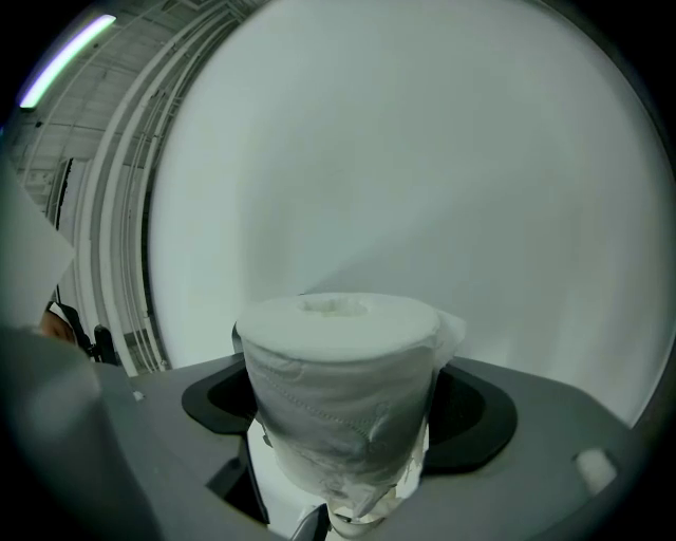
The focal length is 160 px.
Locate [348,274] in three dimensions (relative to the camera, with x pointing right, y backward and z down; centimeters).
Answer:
(0.8, -14.3, 0.2)

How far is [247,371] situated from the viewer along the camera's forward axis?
0.075 meters

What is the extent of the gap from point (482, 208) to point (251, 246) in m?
0.234

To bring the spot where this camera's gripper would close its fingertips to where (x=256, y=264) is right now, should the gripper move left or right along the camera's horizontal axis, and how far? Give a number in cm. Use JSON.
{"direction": "left", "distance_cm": 9.1}

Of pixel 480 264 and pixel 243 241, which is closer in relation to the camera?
pixel 480 264

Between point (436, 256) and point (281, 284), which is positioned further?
point (281, 284)

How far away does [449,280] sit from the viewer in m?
0.116

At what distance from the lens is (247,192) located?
0.171 metres

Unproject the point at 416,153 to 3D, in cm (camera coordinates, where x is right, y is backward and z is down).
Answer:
(6.6, -11.1, -10.1)

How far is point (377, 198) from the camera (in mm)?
127

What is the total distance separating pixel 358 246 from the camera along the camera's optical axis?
5.39 inches

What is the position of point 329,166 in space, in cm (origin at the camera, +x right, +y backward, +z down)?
(-1.0, -13.6, -10.0)

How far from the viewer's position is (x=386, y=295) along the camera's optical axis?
0.440ft

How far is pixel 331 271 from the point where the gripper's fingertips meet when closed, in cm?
6.7

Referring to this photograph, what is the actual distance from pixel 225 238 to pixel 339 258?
0.542 feet

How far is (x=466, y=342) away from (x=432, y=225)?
11.5 cm

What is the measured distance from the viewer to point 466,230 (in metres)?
0.107

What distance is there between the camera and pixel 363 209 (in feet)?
0.432

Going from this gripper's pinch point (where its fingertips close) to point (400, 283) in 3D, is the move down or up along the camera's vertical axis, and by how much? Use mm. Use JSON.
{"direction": "up", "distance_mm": 43}

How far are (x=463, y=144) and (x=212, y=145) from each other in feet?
1.191

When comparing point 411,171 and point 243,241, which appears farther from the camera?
point 243,241

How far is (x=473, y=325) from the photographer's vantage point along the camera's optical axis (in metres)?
0.111

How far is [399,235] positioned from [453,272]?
0.054 metres

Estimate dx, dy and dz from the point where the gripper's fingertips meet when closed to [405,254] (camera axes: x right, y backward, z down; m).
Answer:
(0.061, -0.019, -0.067)

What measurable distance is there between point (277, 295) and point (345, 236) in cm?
10.0
